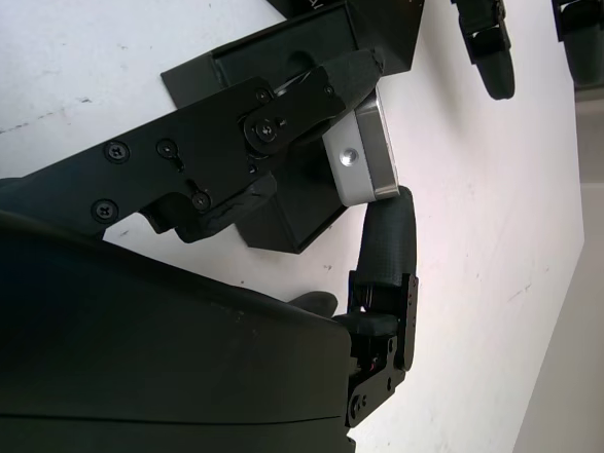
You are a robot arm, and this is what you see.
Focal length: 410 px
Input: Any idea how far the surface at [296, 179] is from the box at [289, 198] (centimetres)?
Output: 0.9 cm
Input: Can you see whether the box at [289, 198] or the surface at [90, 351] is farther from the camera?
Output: The box at [289, 198]
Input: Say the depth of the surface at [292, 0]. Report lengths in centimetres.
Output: 19.9 cm
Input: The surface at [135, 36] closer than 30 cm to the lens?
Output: Yes
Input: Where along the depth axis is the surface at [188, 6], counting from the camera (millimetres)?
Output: 175 mm
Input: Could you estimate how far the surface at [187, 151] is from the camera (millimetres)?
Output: 79 mm
